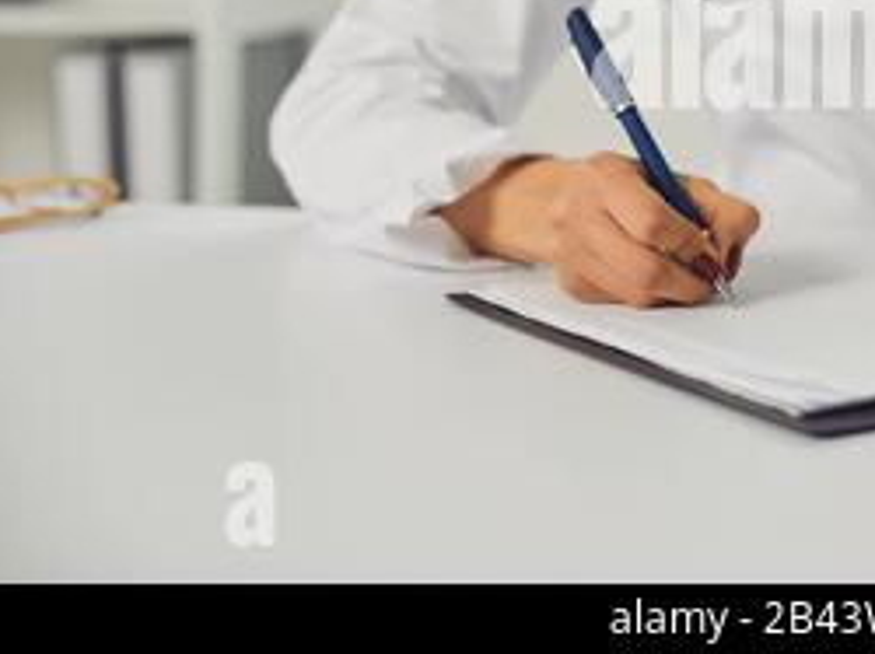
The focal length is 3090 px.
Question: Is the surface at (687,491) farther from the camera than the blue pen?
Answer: no

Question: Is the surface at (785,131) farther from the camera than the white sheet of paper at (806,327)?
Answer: yes

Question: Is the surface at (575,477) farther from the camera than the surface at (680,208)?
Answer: no

